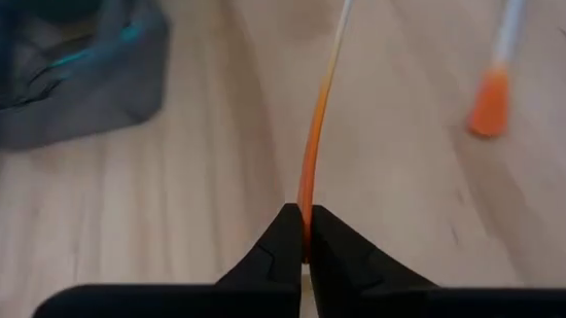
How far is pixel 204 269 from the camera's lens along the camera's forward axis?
0.705 ft

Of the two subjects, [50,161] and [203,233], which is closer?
[203,233]

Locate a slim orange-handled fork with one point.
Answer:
(312,147)

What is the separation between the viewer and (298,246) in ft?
0.25

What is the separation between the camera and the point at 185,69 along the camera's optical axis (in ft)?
0.95

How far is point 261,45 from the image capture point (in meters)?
0.28

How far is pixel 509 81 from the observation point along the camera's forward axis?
211mm

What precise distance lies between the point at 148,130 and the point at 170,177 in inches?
2.04

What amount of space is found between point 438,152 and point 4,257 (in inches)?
13.24

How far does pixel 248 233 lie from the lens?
217 mm

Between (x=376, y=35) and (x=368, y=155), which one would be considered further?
(x=376, y=35)

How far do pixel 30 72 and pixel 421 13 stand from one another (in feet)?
1.24

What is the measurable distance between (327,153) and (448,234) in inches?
3.40

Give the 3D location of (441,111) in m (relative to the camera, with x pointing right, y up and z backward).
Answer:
(0.102, 0.030, -0.215)

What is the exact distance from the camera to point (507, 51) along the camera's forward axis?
21.9 cm

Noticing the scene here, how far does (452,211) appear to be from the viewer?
19.0 cm

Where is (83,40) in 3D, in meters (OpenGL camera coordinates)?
(-0.208, 0.123, -0.344)

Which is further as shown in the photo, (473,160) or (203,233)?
(203,233)
